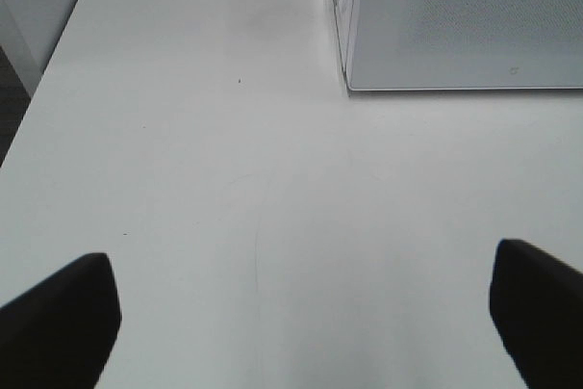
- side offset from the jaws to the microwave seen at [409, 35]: Right: 0.110 metres.
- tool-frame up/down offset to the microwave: Up: 0.049 metres.
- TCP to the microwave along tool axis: 0.404 metres.
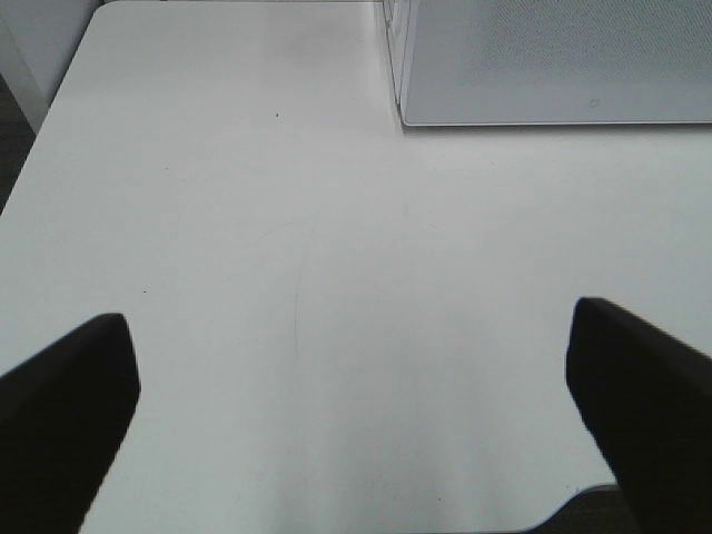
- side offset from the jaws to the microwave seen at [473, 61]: Right: 0.110 metres.
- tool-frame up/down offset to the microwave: Up: 0.049 metres.
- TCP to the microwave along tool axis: 0.404 metres.
